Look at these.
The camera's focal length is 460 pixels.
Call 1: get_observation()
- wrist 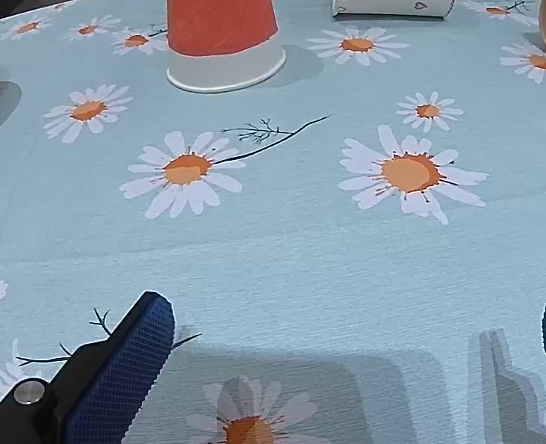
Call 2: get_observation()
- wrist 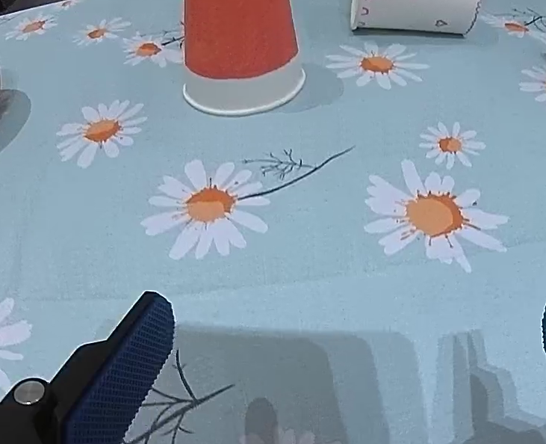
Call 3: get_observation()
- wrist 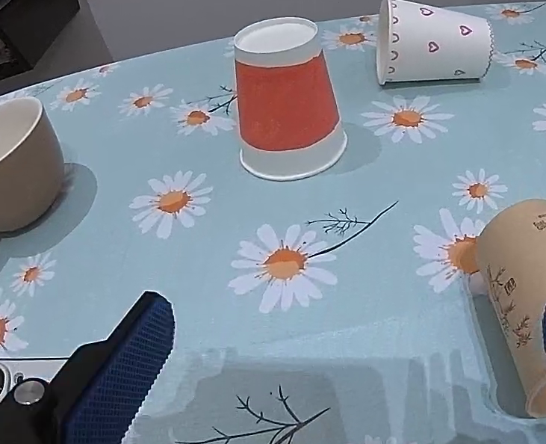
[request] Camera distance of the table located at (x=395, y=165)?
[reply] 30 cm.
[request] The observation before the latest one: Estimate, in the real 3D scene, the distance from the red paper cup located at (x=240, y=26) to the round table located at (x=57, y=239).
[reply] 14 cm.
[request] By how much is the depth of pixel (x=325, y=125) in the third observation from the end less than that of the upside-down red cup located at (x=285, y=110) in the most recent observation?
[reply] 5 cm.
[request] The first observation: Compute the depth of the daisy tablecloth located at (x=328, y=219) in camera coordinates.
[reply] 19 cm.
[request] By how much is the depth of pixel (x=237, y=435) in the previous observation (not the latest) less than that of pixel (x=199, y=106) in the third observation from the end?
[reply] 11 cm.
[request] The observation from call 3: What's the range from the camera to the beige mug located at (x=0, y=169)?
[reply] 27 cm.
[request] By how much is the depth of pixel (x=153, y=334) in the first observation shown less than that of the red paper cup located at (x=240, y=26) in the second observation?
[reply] 12 cm.
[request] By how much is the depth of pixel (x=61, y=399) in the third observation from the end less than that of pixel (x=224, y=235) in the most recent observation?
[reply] 21 cm.
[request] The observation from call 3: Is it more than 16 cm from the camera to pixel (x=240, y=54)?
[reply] Yep.
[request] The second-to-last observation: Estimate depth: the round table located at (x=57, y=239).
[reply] 21 cm.
